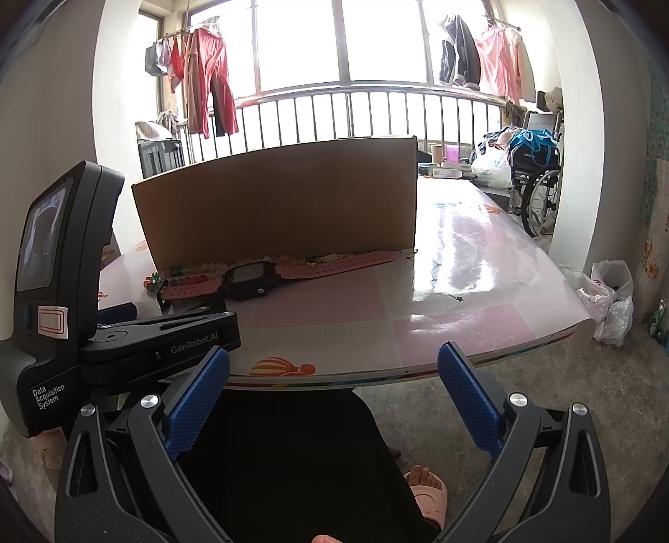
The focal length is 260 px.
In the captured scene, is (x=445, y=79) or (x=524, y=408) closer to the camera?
(x=524, y=408)

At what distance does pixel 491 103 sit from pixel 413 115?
753 millimetres

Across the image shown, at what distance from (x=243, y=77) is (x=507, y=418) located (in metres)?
2.713

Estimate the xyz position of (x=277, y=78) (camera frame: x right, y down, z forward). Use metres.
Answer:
(-0.491, -1.814, 1.756)

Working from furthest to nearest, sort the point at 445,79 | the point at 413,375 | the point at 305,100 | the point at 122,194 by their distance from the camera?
1. the point at 305,100
2. the point at 445,79
3. the point at 122,194
4. the point at 413,375

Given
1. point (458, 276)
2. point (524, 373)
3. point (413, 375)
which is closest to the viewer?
point (413, 375)

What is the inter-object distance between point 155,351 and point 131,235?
1.158m

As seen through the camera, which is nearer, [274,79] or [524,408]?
[524,408]

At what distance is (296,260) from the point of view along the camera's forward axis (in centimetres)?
22.6

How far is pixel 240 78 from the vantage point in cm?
174.9

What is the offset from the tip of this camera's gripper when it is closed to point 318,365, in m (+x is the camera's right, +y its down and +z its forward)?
(-0.008, 0.008, -0.002)

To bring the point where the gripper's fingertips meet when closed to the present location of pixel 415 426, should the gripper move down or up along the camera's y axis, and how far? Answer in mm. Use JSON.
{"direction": "down", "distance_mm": 396}

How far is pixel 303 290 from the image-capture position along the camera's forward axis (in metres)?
0.189

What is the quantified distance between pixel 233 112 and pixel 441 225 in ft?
6.490

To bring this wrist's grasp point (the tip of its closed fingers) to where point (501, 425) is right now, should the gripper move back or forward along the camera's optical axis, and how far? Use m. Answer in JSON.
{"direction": "back", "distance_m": 0.078}

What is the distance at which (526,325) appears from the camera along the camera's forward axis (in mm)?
129

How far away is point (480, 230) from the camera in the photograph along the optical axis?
27.5 cm

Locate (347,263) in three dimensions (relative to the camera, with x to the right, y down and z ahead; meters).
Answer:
(0.013, -0.013, 0.217)

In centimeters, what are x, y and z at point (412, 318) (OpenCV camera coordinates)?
(5.0, 2.4, 15.0)

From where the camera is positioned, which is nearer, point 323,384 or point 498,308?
point 323,384

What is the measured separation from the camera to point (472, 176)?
87.1 centimetres

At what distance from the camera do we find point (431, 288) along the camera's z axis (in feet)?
0.578

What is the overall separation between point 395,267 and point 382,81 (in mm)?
2241

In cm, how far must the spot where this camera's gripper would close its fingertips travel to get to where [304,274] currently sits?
8.9

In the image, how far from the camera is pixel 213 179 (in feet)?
0.624

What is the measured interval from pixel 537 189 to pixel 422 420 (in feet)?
4.790

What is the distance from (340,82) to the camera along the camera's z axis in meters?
1.732
